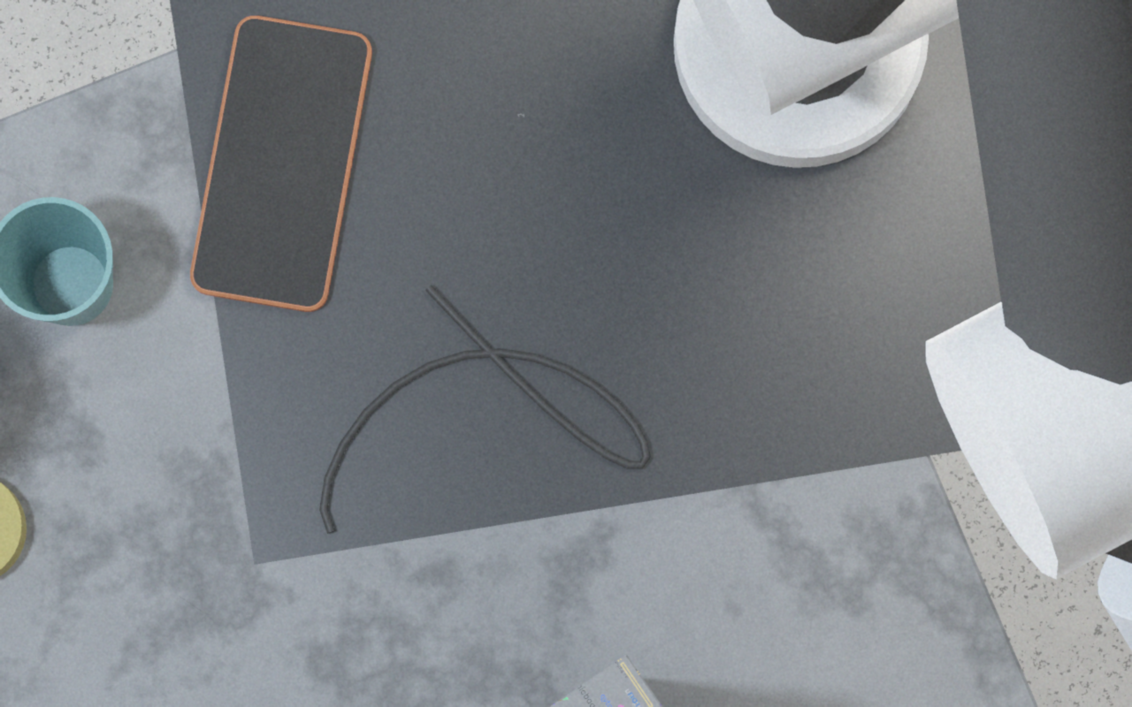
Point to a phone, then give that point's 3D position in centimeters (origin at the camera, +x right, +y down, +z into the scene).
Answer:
[280,163], at (-15.6, -10.4, 194.8)

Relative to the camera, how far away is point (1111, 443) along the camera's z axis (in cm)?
133.9

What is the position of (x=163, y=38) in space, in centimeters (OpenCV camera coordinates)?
(-30.2, -23.6, 265.8)

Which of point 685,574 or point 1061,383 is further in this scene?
point 685,574

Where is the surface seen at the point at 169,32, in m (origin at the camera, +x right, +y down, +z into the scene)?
(-0.297, -0.241, 2.659)

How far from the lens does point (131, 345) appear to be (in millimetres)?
1942

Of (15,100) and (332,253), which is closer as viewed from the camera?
(332,253)

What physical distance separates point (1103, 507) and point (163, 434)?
72.4cm

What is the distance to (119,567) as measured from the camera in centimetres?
192.5

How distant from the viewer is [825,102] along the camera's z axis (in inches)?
75.87

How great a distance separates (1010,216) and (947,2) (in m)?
0.483

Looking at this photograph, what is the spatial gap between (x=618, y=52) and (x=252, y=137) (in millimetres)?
208

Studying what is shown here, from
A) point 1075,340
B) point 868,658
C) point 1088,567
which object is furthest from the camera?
point 1088,567

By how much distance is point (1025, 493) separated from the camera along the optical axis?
135.1cm

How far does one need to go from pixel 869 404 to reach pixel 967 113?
0.563 ft

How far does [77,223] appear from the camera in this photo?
6.222ft

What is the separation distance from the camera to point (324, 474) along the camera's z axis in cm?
193.2

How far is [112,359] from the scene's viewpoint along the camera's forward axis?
76.42 inches
